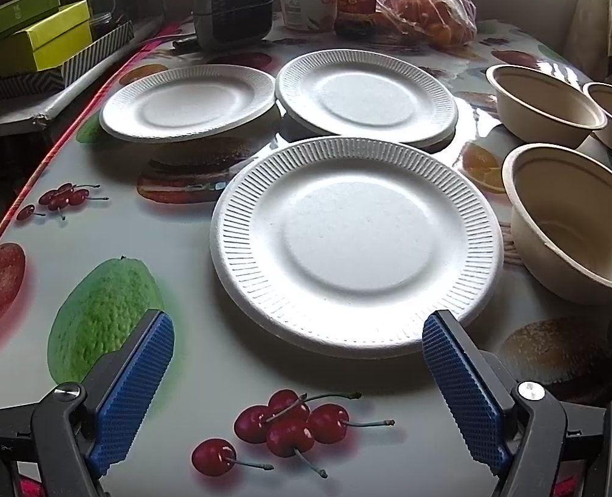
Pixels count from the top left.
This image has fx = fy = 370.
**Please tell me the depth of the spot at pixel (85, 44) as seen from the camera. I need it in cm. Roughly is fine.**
I'd estimate 47 centimeters.

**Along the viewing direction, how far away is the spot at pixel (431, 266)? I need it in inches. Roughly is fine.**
Maybe 8 inches.

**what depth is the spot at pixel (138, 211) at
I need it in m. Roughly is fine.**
It's roughly 0.24 meters from the lens.

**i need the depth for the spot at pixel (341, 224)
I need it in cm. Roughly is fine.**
Approximately 23 centimeters.

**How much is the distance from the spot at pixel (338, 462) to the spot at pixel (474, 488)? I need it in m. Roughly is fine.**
They're about 0.06 meters apart.

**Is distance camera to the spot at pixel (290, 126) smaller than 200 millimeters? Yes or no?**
no

